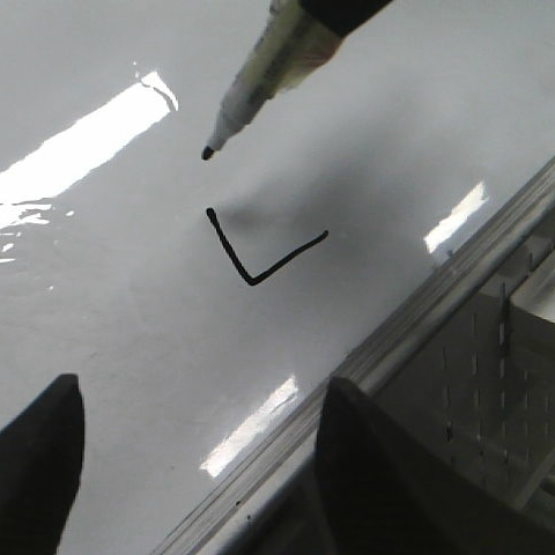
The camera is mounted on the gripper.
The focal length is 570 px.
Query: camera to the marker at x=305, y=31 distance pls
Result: 19.5 cm
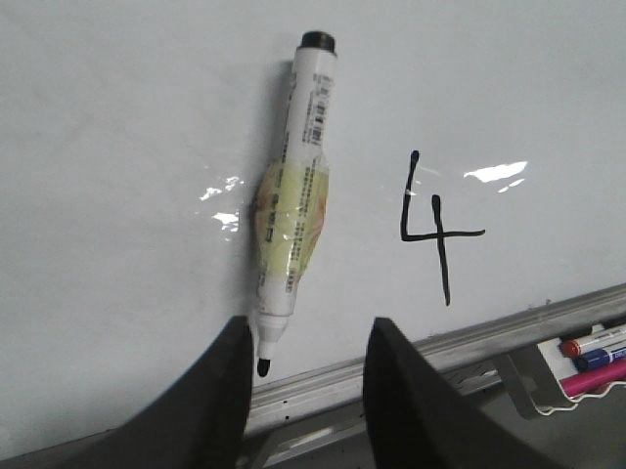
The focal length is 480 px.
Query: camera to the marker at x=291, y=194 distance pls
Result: 17.7 cm
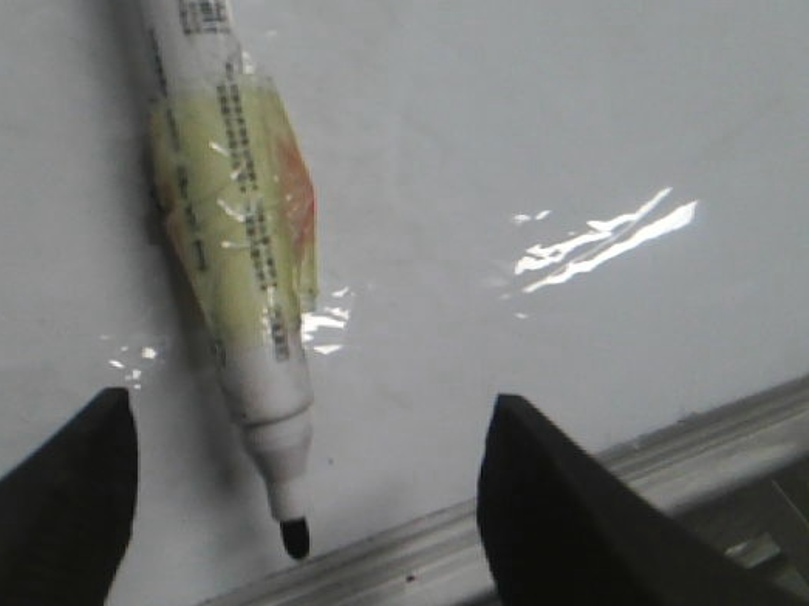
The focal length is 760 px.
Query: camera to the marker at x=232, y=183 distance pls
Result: 13.3 cm
